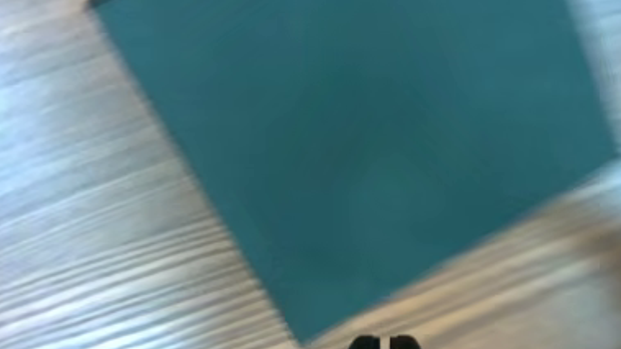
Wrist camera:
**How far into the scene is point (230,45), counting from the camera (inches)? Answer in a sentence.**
From where the picture was taken, point (230,45) is about 9.1 inches away.

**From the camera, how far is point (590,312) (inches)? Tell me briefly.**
Measured from the camera, point (590,312) is 14.6 inches away.

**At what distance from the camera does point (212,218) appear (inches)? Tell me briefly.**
The camera depth at point (212,218) is 12.9 inches.

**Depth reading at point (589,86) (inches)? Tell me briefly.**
Looking through the camera, point (589,86) is about 9.8 inches away.

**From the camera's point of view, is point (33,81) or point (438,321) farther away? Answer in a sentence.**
Of point (438,321) and point (33,81), the camera is farther from point (438,321).

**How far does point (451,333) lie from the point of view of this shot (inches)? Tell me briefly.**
Looking through the camera, point (451,333) is about 14.3 inches away.

